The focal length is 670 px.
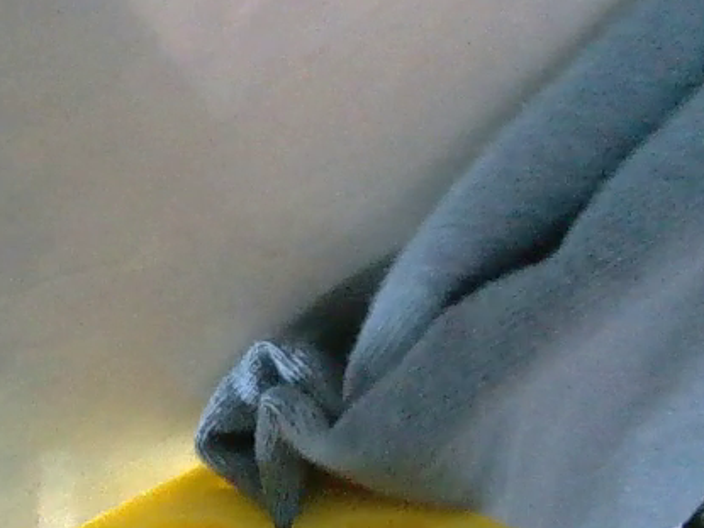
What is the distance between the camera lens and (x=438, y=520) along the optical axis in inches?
2.86

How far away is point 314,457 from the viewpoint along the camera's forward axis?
0.077 m

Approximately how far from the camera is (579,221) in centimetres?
8.3

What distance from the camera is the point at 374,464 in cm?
7.7

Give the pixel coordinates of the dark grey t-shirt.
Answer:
(592,352)

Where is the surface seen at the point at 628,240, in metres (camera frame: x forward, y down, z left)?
(0.082, -0.003, -0.032)

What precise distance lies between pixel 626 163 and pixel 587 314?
19mm

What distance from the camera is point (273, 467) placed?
0.077m

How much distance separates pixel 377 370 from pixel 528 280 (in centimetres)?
2.1

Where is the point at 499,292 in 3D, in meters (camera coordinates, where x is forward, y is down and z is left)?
(0.082, 0.003, -0.017)

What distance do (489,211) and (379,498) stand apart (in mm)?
36

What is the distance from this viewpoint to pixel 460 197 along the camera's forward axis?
0.082 metres

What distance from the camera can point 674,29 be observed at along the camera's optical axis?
80 mm

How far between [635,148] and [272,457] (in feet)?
0.187

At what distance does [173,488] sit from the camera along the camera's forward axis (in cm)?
7.6
